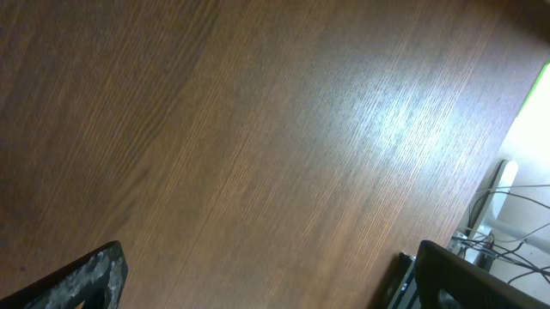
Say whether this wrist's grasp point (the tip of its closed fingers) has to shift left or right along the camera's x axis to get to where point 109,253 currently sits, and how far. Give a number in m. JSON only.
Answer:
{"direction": "left", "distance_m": 0.048}

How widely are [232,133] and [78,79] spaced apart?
14.9 cm

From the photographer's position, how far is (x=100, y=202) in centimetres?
27.4

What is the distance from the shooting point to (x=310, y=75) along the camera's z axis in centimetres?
29.5

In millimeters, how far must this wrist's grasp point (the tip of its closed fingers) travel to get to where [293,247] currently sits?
241

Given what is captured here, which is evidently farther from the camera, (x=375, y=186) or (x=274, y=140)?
(x=375, y=186)

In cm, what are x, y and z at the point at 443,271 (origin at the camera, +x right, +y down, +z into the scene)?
(4.7, 3.3, 7.6)

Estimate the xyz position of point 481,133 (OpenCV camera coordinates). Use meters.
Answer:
(0.264, -0.025, 0.348)

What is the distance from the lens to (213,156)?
28.8 centimetres

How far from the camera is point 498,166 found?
1323mm

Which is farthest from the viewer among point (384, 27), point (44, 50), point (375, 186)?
point (375, 186)

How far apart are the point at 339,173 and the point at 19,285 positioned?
34.6 cm

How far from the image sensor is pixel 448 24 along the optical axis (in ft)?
1.036

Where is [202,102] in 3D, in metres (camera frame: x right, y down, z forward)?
(-0.070, -0.051, 0.277)

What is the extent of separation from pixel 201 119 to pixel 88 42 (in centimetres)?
12.1

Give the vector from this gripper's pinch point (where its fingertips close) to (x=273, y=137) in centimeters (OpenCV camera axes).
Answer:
(0.1, -5.2, 20.3)

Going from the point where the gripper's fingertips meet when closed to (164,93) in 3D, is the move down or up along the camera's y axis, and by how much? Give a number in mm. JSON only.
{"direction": "up", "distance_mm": 93}

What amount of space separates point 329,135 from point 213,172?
13.2 centimetres

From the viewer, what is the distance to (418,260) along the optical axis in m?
0.087

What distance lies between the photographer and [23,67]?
0.801 feet

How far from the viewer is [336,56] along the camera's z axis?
0.974 feet

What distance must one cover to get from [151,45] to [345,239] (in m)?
0.296

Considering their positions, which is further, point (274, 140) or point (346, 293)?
point (346, 293)

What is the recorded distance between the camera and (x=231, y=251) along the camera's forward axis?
0.309 m

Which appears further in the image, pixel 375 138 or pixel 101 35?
pixel 375 138

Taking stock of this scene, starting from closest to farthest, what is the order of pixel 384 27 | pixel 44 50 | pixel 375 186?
pixel 44 50 < pixel 384 27 < pixel 375 186

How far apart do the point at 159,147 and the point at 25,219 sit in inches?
5.60
